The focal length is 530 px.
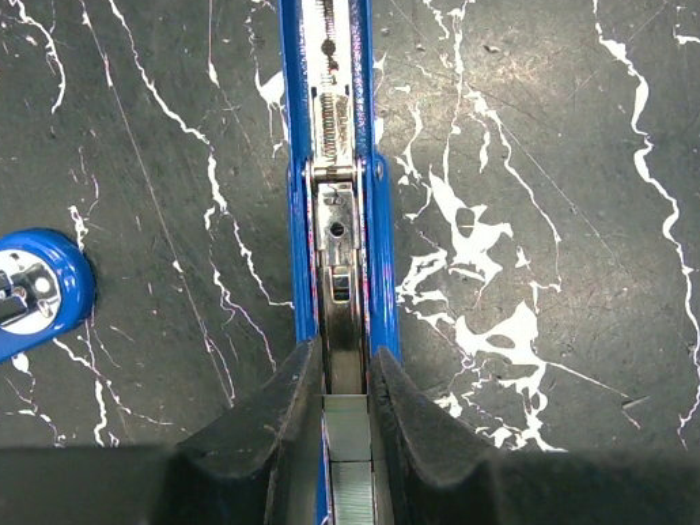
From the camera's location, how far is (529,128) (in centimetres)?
16.9

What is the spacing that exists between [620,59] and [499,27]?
0.039 m

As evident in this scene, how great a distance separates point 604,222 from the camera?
17.3cm

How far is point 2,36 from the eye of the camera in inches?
6.73

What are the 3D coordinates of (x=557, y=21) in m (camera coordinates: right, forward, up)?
(0.063, 0.164, 0.073)

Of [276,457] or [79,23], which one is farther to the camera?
[79,23]

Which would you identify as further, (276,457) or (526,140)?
(526,140)

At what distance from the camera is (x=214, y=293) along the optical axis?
18.2 centimetres

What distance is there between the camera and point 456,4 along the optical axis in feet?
0.540

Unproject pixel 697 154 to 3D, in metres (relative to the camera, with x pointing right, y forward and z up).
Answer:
(0.110, 0.169, 0.034)

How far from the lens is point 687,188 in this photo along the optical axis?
170 mm

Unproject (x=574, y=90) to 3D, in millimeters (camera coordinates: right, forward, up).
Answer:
(70, 167, 53)

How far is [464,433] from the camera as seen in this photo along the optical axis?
3.29 inches

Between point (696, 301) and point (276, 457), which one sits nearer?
point (276, 457)

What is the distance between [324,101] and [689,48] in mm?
114

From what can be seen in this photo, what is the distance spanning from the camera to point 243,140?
0.173m

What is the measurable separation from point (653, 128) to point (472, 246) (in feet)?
0.219

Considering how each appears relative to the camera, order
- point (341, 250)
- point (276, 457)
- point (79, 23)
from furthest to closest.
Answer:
point (79, 23) → point (341, 250) → point (276, 457)

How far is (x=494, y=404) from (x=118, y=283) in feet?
0.448

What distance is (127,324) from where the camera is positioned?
185 mm

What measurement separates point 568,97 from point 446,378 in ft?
0.326

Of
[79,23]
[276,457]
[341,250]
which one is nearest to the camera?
[276,457]

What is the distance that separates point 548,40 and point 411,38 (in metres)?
0.042
